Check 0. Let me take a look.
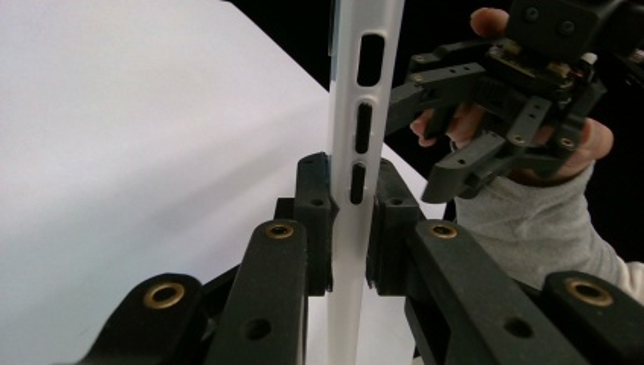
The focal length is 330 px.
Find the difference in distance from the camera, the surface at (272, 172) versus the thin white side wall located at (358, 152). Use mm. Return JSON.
{"estimate_mm": 261}
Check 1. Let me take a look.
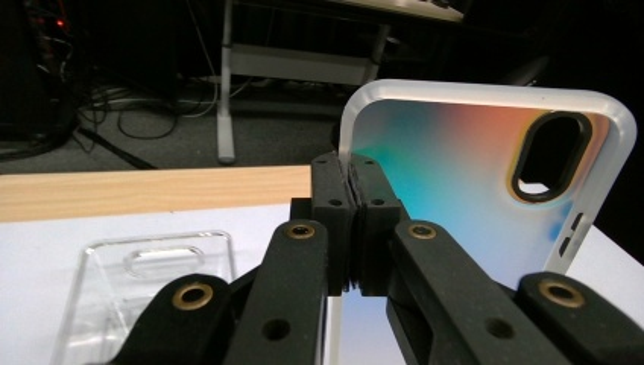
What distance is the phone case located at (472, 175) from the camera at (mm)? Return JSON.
{"estimate_mm": 135}
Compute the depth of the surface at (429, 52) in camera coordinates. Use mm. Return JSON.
{"estimate_mm": 1978}
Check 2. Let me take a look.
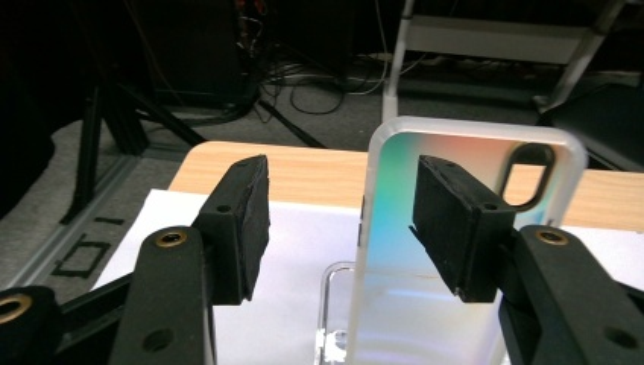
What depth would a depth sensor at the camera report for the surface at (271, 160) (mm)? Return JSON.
{"estimate_mm": 339}
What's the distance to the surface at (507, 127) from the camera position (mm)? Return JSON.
{"estimate_mm": 114}
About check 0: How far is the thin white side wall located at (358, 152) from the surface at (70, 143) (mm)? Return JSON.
{"estimate_mm": 241}
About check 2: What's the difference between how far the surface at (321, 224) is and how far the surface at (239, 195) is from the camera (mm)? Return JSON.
{"estimate_mm": 176}
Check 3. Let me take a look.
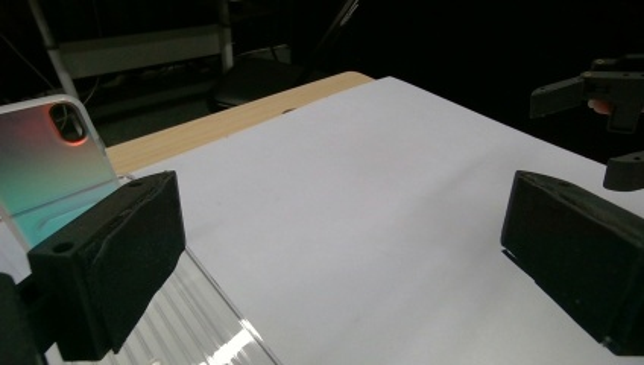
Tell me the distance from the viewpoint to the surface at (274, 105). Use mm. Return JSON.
{"estimate_mm": 580}
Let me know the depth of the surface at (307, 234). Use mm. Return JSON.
{"estimate_mm": 340}
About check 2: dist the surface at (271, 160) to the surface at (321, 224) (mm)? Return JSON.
{"estimate_mm": 110}
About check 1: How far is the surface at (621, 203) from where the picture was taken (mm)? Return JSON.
{"estimate_mm": 644}
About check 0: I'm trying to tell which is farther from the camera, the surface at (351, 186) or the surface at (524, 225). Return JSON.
{"estimate": "surface at (524, 225)"}
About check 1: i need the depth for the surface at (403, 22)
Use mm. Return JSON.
{"estimate_mm": 1027}
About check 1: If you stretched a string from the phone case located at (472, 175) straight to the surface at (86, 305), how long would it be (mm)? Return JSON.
{"estimate_mm": 268}
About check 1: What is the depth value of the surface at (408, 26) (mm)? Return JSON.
{"estimate_mm": 1041}
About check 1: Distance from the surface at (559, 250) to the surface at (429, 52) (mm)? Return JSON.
{"estimate_mm": 2070}
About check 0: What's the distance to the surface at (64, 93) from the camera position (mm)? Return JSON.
{"estimate_mm": 254}
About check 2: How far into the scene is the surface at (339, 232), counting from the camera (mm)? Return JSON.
{"estimate_mm": 254}
